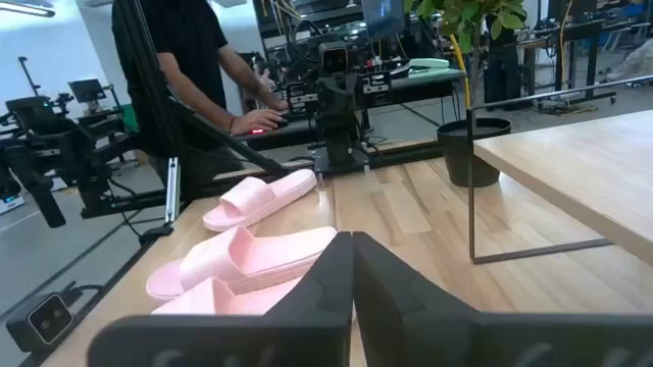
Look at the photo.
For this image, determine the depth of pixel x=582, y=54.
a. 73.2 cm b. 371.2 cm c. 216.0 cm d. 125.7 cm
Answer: b
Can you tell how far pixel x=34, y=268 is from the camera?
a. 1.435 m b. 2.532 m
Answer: b
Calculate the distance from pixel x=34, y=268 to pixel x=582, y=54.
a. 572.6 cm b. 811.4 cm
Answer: a
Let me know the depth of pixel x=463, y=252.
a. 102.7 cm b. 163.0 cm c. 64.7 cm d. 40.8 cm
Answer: d
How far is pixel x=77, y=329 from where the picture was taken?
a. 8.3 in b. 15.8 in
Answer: b
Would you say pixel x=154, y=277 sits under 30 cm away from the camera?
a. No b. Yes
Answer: a
